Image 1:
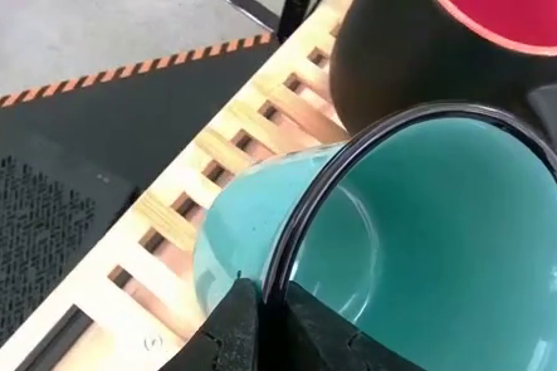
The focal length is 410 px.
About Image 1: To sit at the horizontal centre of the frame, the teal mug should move left.
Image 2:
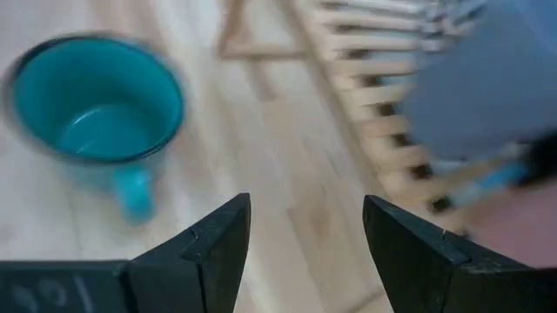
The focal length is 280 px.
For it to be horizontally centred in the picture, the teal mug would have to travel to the right.
